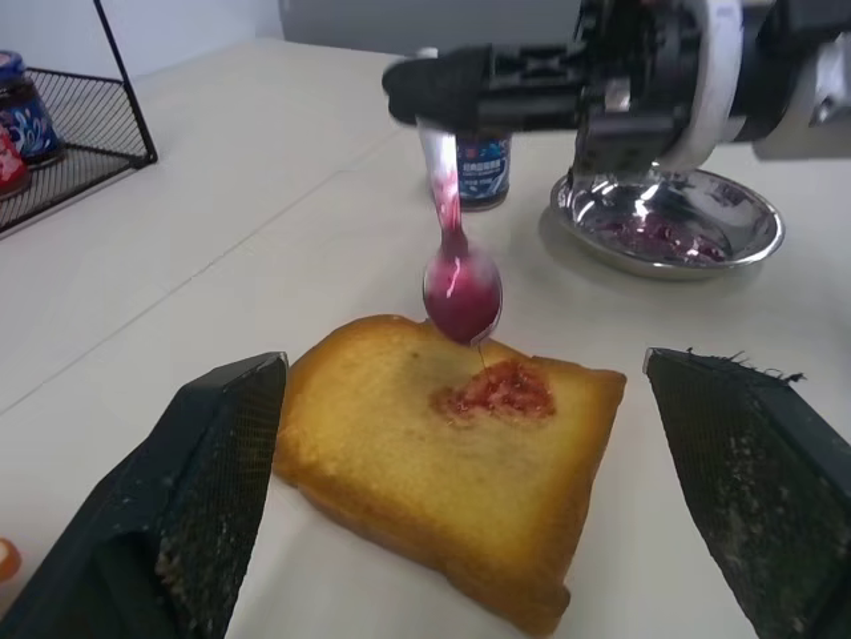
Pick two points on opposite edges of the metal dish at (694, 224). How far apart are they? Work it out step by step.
Actual span ~ 12.6 cm
Edges: (563, 224), (783, 224)
Span in pixels = 783 - 563 = 220 px
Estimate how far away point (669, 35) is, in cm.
16.4
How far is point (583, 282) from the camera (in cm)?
31.3
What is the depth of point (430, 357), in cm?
23.6
